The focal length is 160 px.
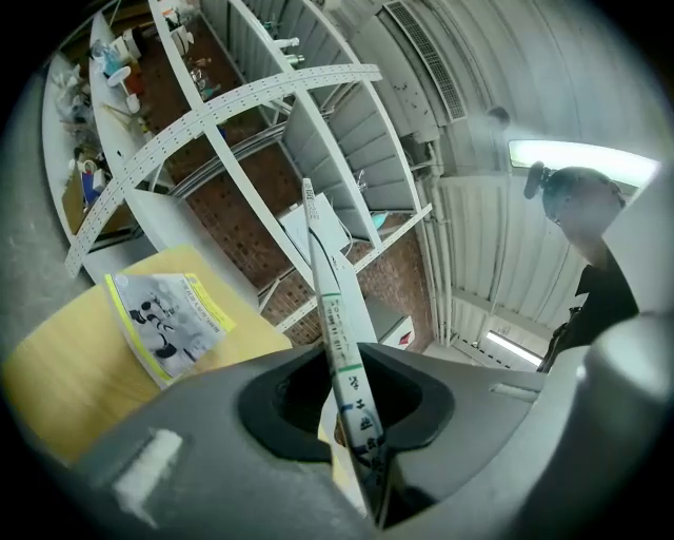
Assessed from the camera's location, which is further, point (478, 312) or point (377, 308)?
point (478, 312)

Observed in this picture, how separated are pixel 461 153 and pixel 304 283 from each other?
2.050 m

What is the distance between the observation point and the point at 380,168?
1011 millimetres

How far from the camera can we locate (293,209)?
0.658 meters

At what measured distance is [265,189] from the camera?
1.075m

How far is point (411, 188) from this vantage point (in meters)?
0.901

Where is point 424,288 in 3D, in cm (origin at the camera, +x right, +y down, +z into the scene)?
(147.6, 41.3, 253.8)

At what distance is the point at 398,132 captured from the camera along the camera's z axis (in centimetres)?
126.4

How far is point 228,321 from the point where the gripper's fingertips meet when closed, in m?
0.382

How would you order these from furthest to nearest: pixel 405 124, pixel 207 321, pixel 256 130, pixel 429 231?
pixel 429 231
pixel 405 124
pixel 256 130
pixel 207 321

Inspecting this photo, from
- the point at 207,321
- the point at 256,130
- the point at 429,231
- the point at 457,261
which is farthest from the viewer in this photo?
the point at 457,261

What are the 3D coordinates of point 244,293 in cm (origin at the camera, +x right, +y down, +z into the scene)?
(-61.3, 19.0, 93.6)

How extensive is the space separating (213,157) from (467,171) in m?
2.209

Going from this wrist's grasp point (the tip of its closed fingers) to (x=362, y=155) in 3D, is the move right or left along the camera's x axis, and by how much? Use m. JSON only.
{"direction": "right", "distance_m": 0.168}

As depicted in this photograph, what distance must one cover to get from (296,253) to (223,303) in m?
0.353

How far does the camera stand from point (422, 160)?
4.475 ft

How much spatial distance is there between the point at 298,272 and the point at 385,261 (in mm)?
1042

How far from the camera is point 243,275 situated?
44.51 inches

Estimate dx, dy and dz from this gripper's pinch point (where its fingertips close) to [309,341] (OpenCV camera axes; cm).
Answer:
(-34.9, 81.3, 156.9)

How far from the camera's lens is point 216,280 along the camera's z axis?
46.1 centimetres

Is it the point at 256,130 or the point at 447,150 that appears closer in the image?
the point at 256,130

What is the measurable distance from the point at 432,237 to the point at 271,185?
1.833m

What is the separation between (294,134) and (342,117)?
42.5 centimetres

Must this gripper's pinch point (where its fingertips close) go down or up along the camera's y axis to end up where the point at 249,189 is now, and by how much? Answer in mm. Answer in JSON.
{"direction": "up", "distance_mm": 341}

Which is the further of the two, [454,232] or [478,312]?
[478,312]

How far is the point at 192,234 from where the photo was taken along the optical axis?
27.31 inches

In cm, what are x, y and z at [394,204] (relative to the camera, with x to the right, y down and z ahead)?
(42.5, -46.7, 115.0)
